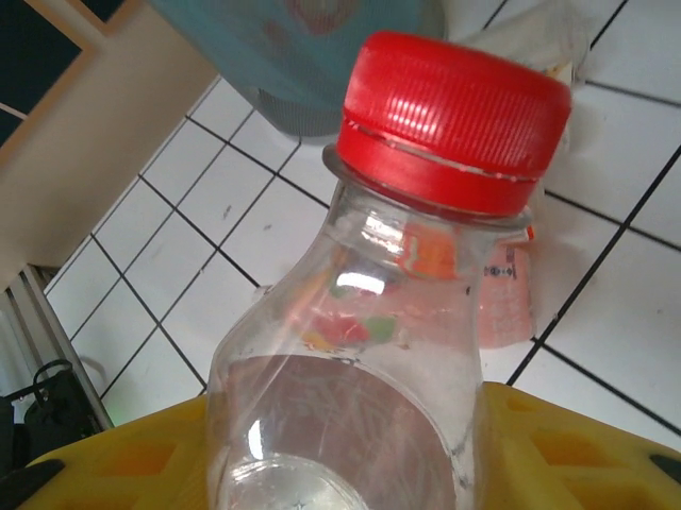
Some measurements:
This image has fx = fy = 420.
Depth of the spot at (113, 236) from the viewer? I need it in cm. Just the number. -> 52.8
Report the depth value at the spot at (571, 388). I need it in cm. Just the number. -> 26.4
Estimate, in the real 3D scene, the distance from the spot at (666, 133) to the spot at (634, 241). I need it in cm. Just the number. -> 8.7
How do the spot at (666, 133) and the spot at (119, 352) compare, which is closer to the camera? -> spot at (666, 133)
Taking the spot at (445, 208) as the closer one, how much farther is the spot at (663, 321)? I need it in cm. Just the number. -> 18.3
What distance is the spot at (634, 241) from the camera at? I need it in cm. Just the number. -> 27.9
